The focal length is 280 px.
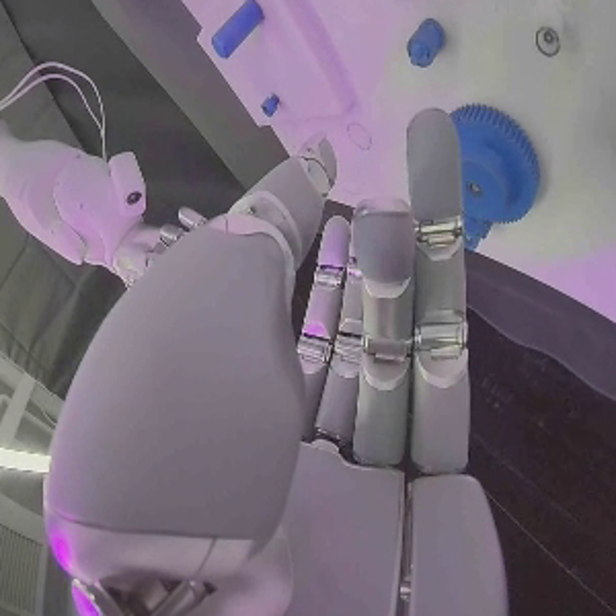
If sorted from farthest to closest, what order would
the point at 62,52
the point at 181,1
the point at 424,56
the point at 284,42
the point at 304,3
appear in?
the point at 62,52, the point at 181,1, the point at 284,42, the point at 304,3, the point at 424,56

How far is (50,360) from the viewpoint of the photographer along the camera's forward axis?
3.138 feet

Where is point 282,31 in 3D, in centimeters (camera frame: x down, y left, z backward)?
(-15.3, 1.2, -15.5)

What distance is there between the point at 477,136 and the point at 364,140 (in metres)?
0.115

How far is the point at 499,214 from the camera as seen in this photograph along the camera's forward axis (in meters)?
0.136

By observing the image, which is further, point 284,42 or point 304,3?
point 284,42

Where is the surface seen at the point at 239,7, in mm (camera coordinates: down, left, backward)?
(-179, 44, -154)

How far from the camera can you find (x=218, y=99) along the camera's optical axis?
0.368m

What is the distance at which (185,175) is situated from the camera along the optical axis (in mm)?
927

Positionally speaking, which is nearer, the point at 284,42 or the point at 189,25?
the point at 284,42

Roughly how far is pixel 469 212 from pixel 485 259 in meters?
0.078

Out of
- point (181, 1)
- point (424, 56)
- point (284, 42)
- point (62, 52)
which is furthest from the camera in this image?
point (62, 52)

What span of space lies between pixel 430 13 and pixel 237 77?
0.725 feet

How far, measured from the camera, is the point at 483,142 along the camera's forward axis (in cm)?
11.8

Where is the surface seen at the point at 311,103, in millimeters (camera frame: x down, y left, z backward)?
(-133, -7, -204)

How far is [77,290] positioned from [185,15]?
1.155 m

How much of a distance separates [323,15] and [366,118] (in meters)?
0.072

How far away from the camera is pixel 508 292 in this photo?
19.2 centimetres

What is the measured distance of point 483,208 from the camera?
0.142 m

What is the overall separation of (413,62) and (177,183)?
102.3 centimetres

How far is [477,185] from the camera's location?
0.135 m

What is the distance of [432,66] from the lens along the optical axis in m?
0.120

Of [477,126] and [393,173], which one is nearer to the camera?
[477,126]
